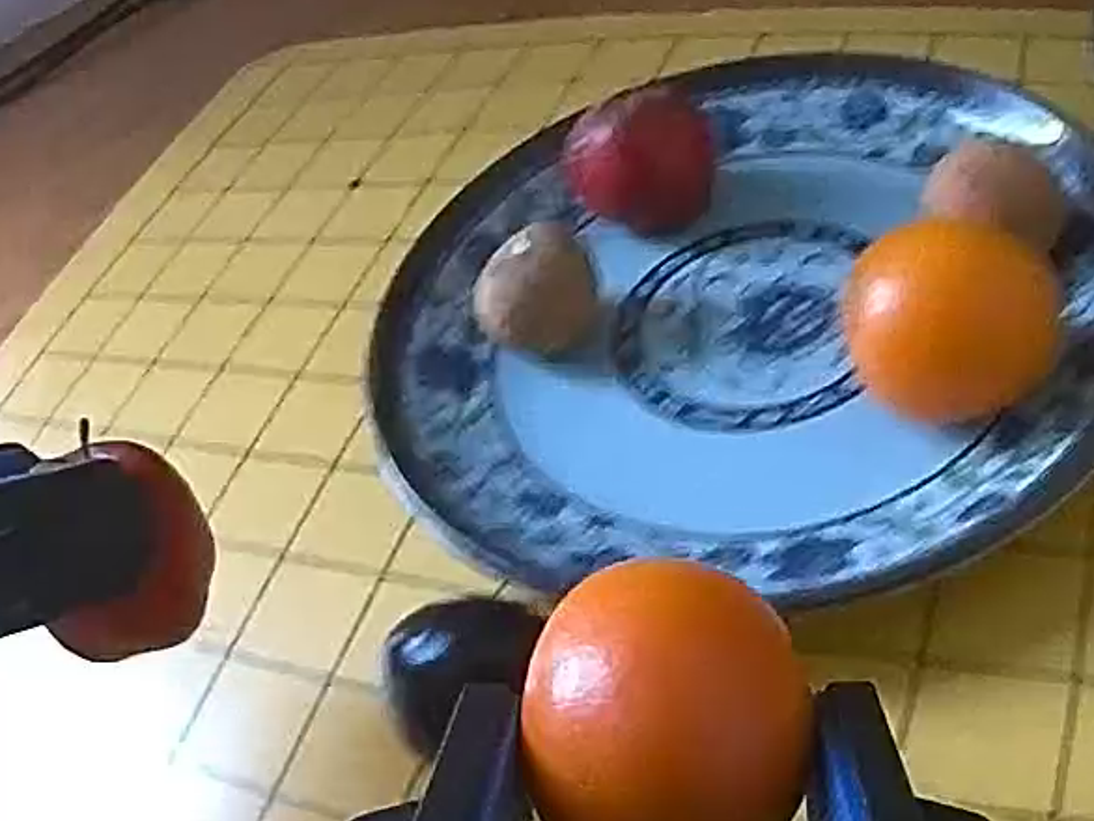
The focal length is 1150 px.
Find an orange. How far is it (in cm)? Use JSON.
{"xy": [667, 721], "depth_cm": 10.4}
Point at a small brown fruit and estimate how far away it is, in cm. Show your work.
Pixel: (532, 292)
Edge pixels: (493, 340), (583, 250)
Apparent size = √((583 − 493)² + (340 − 250)²) = 127 px
True size ≈ 2.4 cm
Distance from the camera = focal length × true size ÷ apparent size = 1150 × 2.4 ÷ 127 = 21.7 cm
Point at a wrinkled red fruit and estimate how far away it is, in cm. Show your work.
Pixel: (635, 157)
Edge pixels: (574, 125), (711, 184)
Apparent size = √((711 − 574)² + (184 − 125)²) = 149 px
True size ≈ 3.0 cm
Distance from the camera = focal length × true size ÷ apparent size = 1150 × 3.0 ÷ 149 = 23.2 cm
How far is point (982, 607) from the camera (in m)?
0.17
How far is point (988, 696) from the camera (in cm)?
15.8
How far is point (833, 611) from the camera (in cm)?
15.7
